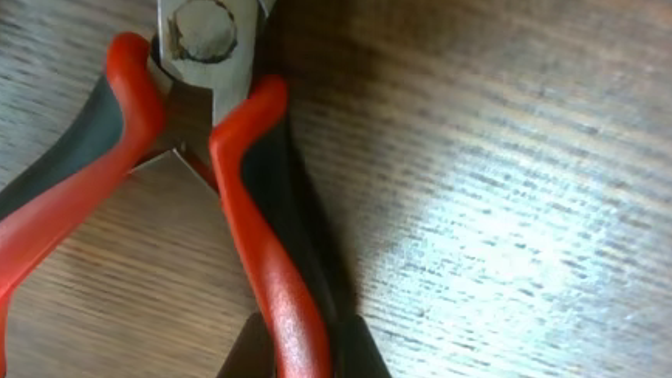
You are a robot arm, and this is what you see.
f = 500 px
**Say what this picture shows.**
A close-up of pliers with red and black handles lying on a brown wood-grain surface, with dark gripper tips at the bottom edge.

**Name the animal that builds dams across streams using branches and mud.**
The beaver builds dams from branches and mud.

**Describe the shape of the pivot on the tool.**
The pivot is round.

**How far is point (285, 45) away from the pliers at (198, 31) in centimetres?**
1.3cm

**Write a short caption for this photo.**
Red-and-black pliers on wood

